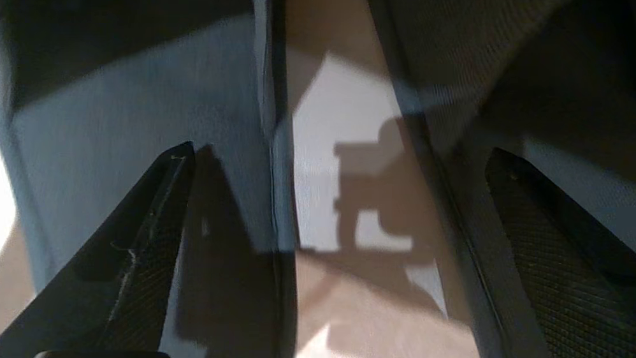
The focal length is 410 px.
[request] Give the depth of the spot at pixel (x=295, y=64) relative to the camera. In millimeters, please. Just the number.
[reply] 185
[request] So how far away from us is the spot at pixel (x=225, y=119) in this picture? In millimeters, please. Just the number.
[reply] 185
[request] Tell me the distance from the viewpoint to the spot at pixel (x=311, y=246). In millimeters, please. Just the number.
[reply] 199
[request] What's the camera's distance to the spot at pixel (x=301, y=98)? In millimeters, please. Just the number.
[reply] 187
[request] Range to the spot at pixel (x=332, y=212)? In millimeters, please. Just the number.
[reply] 196
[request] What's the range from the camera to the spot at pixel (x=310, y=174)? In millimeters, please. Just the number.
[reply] 190
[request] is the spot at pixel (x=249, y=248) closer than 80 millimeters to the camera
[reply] nope
